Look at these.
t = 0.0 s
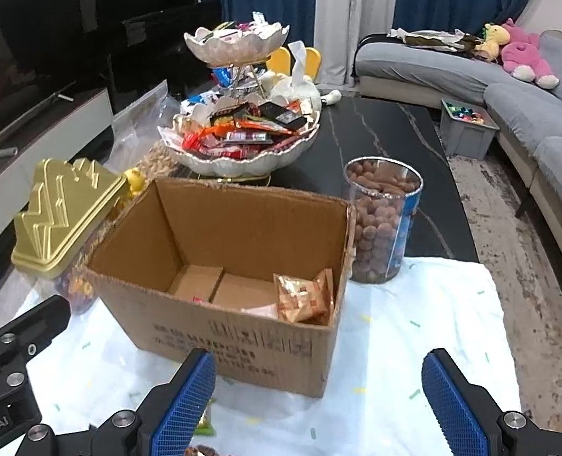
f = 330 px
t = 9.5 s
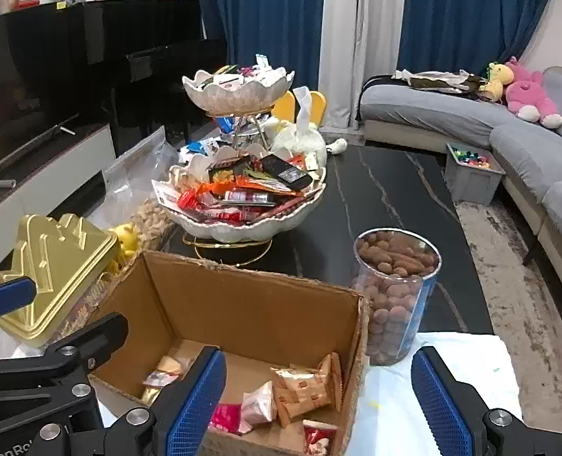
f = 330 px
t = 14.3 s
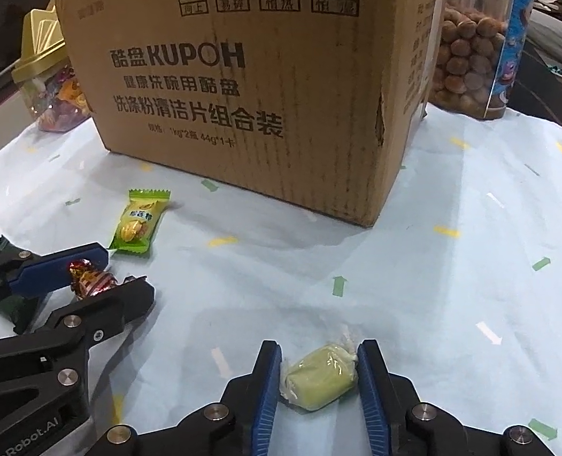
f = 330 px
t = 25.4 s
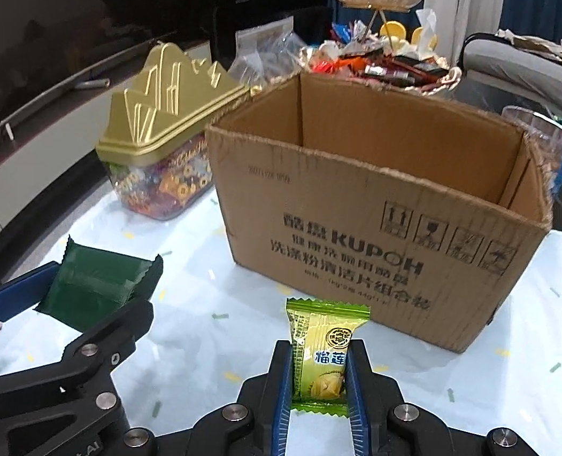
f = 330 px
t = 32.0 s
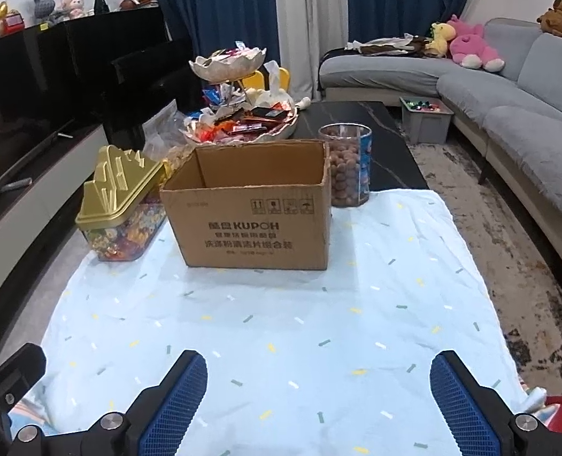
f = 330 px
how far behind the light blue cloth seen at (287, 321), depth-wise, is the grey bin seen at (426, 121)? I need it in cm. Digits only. 125.1
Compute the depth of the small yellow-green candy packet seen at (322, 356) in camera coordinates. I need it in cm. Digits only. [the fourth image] 10.6
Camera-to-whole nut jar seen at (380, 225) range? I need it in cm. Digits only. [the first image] 36.9
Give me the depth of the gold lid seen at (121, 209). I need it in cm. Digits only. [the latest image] 52.7
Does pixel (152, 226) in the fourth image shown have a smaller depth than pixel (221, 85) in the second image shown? Yes.
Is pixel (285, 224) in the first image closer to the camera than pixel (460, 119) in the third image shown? No.
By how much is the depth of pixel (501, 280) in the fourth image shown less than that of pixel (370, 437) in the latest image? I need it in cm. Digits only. 11.7
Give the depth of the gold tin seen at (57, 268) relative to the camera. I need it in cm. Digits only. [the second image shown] 34.4
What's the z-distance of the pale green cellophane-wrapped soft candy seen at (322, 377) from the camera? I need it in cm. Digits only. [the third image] 10.9
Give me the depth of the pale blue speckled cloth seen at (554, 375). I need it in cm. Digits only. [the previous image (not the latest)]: 19.5
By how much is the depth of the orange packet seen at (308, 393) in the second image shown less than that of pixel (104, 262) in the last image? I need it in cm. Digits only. 28.7
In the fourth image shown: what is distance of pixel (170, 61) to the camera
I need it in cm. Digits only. 34.8
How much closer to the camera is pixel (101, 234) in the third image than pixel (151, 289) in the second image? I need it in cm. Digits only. 15.5
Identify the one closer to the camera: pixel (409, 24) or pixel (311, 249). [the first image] pixel (311, 249)
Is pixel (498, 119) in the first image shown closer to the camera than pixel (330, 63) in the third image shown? No.
